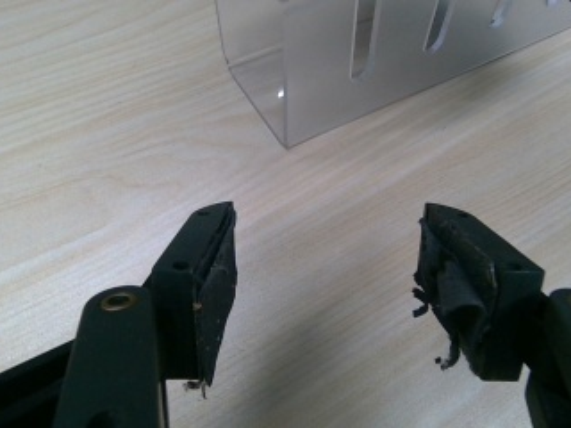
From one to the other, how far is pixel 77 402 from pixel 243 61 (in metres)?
0.204

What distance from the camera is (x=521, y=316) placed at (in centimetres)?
7.2

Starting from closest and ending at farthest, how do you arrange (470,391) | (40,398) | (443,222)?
1. (40,398)
2. (443,222)
3. (470,391)

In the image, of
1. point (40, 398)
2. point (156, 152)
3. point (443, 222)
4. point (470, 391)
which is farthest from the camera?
point (156, 152)

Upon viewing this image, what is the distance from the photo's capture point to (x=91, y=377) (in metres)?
0.054

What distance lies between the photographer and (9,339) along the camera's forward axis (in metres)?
0.147

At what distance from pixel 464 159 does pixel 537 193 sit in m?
0.034

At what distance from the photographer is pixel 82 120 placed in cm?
19.5

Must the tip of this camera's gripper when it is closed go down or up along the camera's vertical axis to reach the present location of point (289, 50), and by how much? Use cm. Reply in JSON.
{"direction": "up", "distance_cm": 6.8}

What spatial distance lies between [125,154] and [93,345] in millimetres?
142

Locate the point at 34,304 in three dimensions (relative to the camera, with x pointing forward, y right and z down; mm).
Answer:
(153, -98, 35)

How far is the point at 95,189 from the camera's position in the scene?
176 mm

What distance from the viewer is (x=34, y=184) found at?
0.584ft

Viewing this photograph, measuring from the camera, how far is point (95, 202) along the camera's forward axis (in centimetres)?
17.4

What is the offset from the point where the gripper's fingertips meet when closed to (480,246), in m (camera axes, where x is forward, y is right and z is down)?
(-0.035, 0.027, -0.001)

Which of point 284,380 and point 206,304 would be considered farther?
point 284,380

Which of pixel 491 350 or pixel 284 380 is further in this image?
pixel 284 380

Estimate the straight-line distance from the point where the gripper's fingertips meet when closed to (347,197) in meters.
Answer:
0.064

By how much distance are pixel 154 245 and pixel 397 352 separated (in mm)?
105

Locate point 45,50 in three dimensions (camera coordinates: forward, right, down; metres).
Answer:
(0.220, -0.135, -0.092)

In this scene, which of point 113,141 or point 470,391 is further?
point 113,141

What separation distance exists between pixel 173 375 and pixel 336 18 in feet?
0.422

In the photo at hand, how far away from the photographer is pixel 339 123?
193 mm

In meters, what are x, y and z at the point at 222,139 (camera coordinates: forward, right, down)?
(0.189, -0.030, -0.036)

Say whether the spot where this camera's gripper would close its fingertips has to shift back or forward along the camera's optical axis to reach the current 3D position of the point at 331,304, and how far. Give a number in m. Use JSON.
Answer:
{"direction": "forward", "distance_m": 0.037}

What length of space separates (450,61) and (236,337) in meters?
0.171

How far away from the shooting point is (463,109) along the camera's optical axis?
0.195 m
